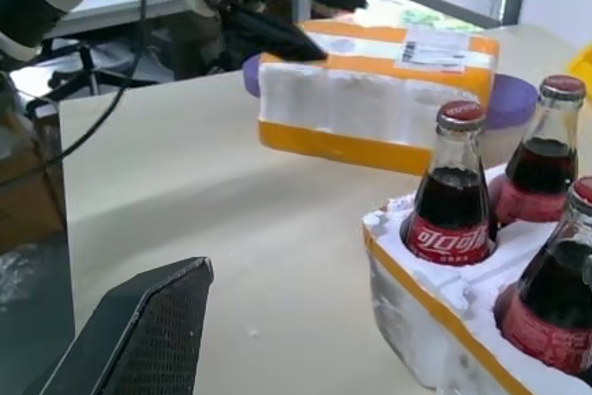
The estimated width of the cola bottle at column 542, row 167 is 3.9 centimetres.
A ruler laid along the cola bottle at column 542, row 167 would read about 9.5 centimetres.
